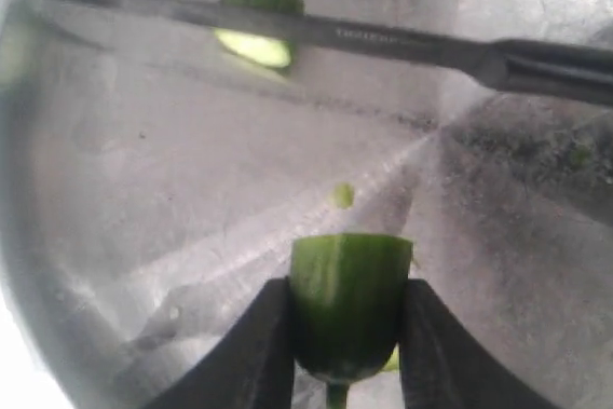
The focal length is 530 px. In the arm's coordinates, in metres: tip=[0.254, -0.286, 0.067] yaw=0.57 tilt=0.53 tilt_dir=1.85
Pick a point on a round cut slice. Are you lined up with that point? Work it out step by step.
Round cut slice: pixel (259, 50)
Going straight down, the gripper lands at: (346, 318)
Offset right in the image ~ -0.020 m
Offset up in the image ~ 0.069 m
Image right, in the arm's axes = (cos(yaw), sin(yaw)) = (cos(0.57), sin(0.57)) = (0.842, 0.540)
Image up, in the arm's axes = (-sin(yaw), cos(yaw)) = (-0.540, 0.842)
Move = offset right * image right + offset up * image up = -0.020 * (0.842, 0.540) + 0.069 * (-0.540, 0.842) = (-0.054, 0.047) m
Goal = tip + move = (0.254, -0.286) + (-0.054, 0.047) = (0.200, -0.239) m
Length of the move = sqrt((-0.054)**2 + 0.047**2) = 0.072 m
Lined up (within 0.02 m)? 0.072 >= 0.02, so no
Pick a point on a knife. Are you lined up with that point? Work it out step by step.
Knife: pixel (406, 44)
Going straight down, the gripper lands at: (346, 318)
Offset right in the image ~ 0.023 m
Offset up in the image ~ 0.077 m
Image right, in the arm's axes = (cos(yaw), sin(yaw)) = (cos(0.57), sin(0.57)) = (0.842, 0.540)
Image up, in the arm's axes = (-sin(yaw), cos(yaw)) = (-0.540, 0.842)
Move = offset right * image right + offset up * image up = 0.023 * (0.842, 0.540) + 0.077 * (-0.540, 0.842) = (-0.022, 0.077) m
Goal = tip + move = (0.254, -0.286) + (-0.022, 0.077) = (0.232, -0.209) m
Length of the move = sqrt((-0.022)**2 + 0.077**2) = 0.080 m
Lined up (within 0.02 m)? 0.080 >= 0.02, so no
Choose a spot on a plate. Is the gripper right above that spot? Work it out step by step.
Plate: pixel (158, 210)
Going straight down, the gripper lands at: (346, 318)
Offset right in the image ~ -0.047 m
Offset up in the image ~ 0.027 m
Image right, in the arm's axes = (cos(yaw), sin(yaw)) = (cos(0.57), sin(0.57)) = (0.842, 0.540)
Image up, in the arm's axes = (-sin(yaw), cos(yaw)) = (-0.540, 0.842)
Move = offset right * image right + offset up * image up = -0.047 * (0.842, 0.540) + 0.027 * (-0.540, 0.842) = (-0.054, -0.003) m
Goal = tip + move = (0.254, -0.286) + (-0.054, -0.003) = (0.200, -0.289) m
Length of the move = sqrt((-0.054)**2 + (-0.003)**2) = 0.054 m
Lined up (within 0.02 m)? 0.054 >= 0.02, so no
